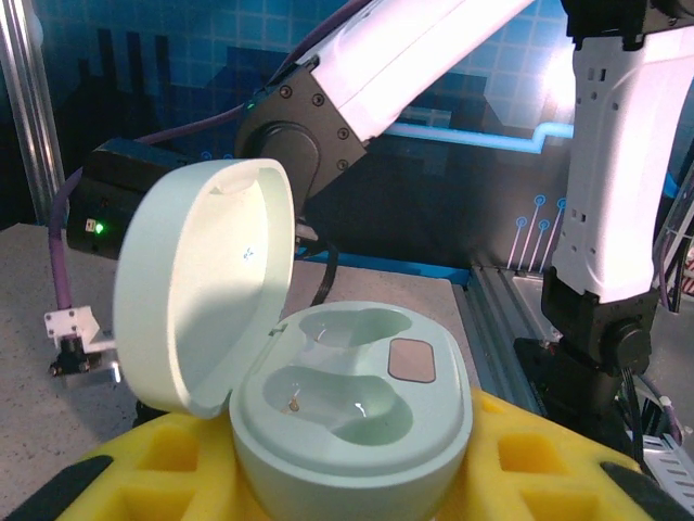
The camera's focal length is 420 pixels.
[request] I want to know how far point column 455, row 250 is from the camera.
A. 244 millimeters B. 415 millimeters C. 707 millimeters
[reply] C.
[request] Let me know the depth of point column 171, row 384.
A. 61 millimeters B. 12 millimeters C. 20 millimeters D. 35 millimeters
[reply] A.
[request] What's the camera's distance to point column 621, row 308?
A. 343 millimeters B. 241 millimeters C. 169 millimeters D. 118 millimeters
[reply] A.
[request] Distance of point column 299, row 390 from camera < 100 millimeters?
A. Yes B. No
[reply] A.
